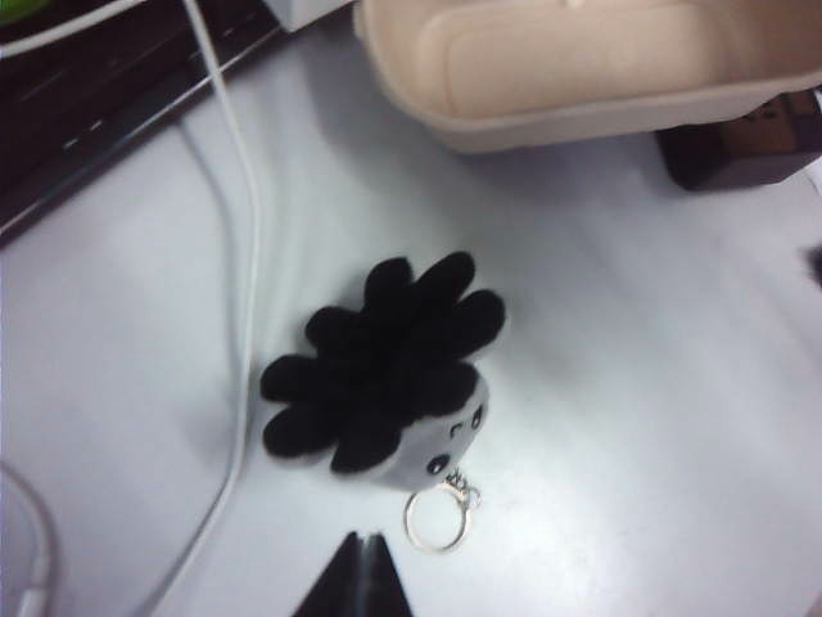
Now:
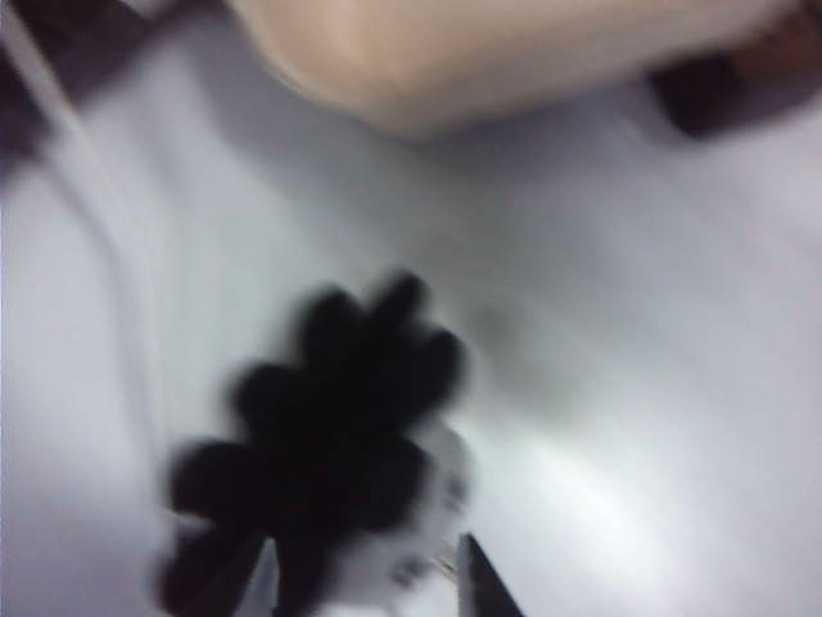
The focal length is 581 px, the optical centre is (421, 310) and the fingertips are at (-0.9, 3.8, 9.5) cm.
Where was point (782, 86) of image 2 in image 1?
[757, 158]
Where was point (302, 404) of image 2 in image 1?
[371, 336]
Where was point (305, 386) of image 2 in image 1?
[374, 324]
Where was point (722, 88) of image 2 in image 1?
[711, 152]
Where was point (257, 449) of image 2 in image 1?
[330, 362]
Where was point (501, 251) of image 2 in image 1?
[528, 254]
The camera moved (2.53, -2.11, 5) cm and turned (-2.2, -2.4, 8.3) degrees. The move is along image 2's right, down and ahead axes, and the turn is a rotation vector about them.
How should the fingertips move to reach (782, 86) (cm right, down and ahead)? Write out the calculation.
In image 1: (757, 158)
Lens distortion: small, but there's too little parallax to triangulate reliably
Depth ≈ 20.1 cm
Right of the camera = (x - centre x) * depth / focal length = (782 - 421) * 20.1 / 581 = 12.5 cm
Down from the camera = (y - centre y) * depth / focal length = (86 - 310) * 20.1 / 581 = -7.7 cm
Offset = (right, down, depth) - fingertips = (12.5, -7.7, 20.1) - (-0.9, 3.8, 9.5) = (13.4, -11.5, 10.6) cm
Is that point where the fingertips would close? no
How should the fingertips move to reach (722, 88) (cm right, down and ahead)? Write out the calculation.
In image 1: (711, 152)
Lens distortion: small
With the camera's turn undone = (711, 152) rotated by (2.2, 2.4, -8.3) degrees = (717, 81)
Disparity in y = 81 - 88 = -7 px, too small to triangulate
Depth ≈ 20.6 cm
Right of the camera = (x - centre x) * depth / focal length = (722 - 421) * 20.6 / 581 = 10.7 cm
Down from the camera = (y - centre y) * depth / focal length = (88 - 310) * 20.6 / 581 = -7.9 cm
Offset = (right, down, depth) - fingertips = (10.7, -7.9, 20.6) - (-0.9, 3.8, 9.5) = (11.6, -11.7, 11.1) cm
Is that point where the fingertips would close? no
